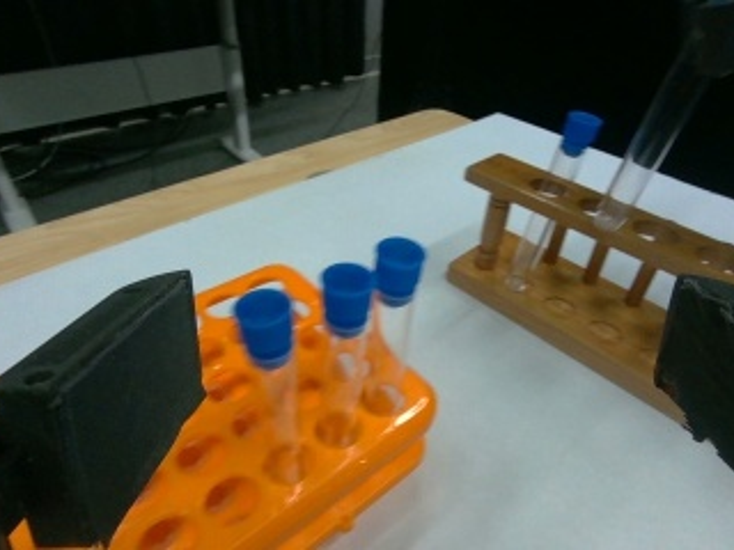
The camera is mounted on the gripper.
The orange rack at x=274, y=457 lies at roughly 17.5cm from the camera.
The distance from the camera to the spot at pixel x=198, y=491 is 16.8cm.
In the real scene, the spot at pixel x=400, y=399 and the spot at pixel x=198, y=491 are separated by 7.9cm, point to point.
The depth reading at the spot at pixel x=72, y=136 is 188.6cm.
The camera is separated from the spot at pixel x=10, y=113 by 137.0cm.
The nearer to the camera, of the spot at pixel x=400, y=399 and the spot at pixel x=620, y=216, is the spot at pixel x=400, y=399.
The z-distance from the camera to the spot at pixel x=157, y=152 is 185.9cm.
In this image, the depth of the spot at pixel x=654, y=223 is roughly 25.0cm.
